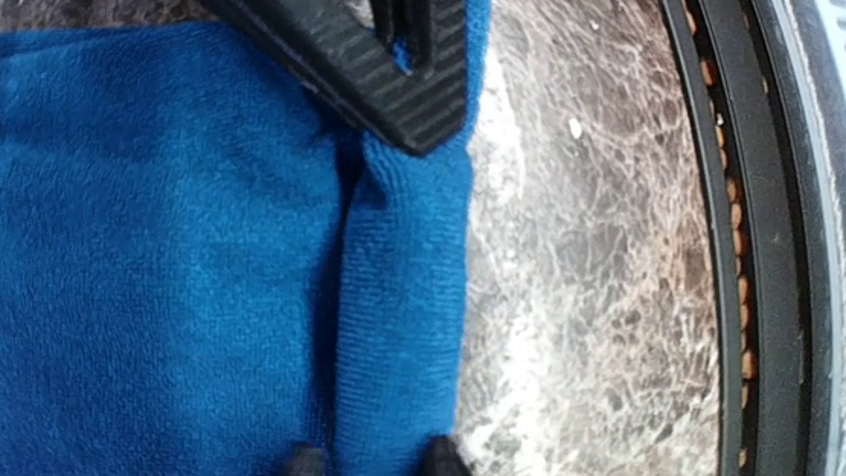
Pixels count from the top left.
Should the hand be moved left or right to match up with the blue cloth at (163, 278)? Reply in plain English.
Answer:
To grasp the blue cloth, the jaws have to slide left.
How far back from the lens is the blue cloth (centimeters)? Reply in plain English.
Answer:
The blue cloth appears at a camera distance of 10.8 cm.
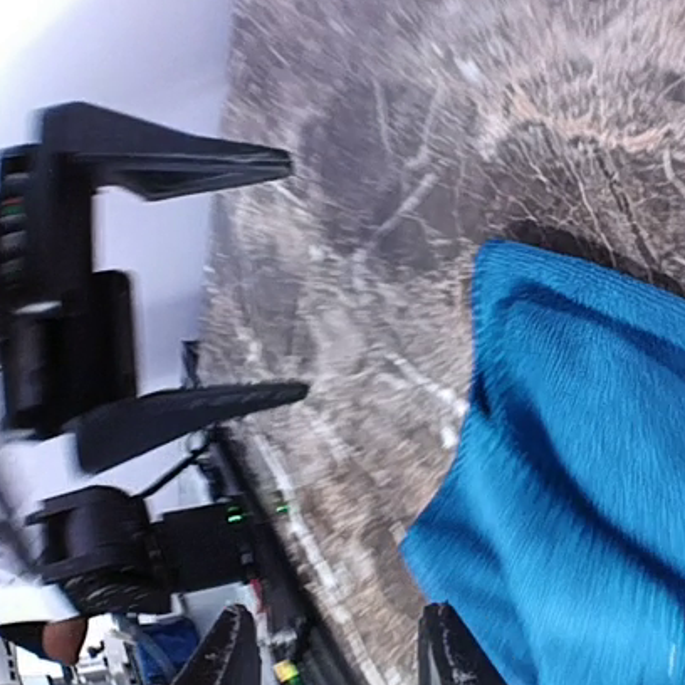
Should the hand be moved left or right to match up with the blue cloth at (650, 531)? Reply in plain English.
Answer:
To grasp the blue cloth at (650, 531), the jaws have to slide right.
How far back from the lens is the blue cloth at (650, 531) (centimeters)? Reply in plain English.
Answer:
The blue cloth at (650, 531) appears at a camera distance of 11.1 cm.
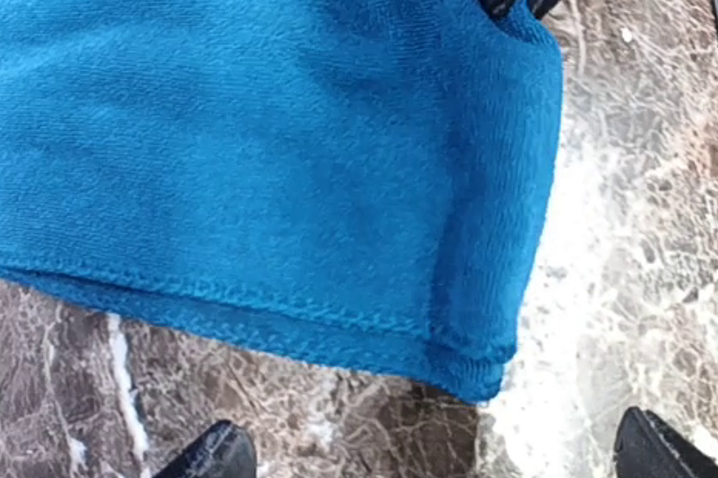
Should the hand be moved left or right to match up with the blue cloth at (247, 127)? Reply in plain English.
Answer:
To grasp the blue cloth, the jaws have to slide left.
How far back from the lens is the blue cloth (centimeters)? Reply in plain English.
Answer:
The blue cloth appears at a camera distance of 14.3 cm.
